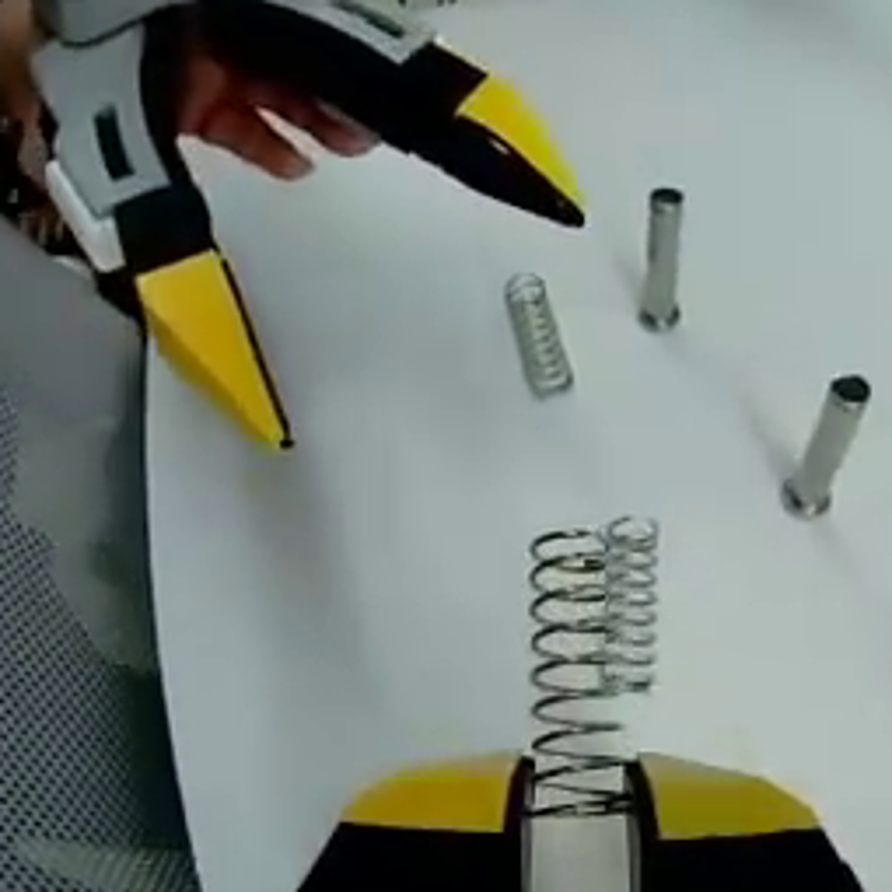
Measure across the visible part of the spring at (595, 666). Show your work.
Physical span ≈ 3.5 cm
Endpoints: (533, 666), (652, 666)
Apparent span = 652 - 533 = 119 px
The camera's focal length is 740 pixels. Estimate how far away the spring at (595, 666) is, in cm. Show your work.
Distance from the camera = focal length × physical span / apparent span = 740 × 3.5 / 119 = 21.8 cm
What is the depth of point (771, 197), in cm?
35.1
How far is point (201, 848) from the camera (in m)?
0.18
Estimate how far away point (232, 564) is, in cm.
23.6
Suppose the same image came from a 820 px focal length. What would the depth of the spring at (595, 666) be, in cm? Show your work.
Distance from the camera = focal length × physical span / apparent span = 820 × 3.5 / 119 = 24.1 cm
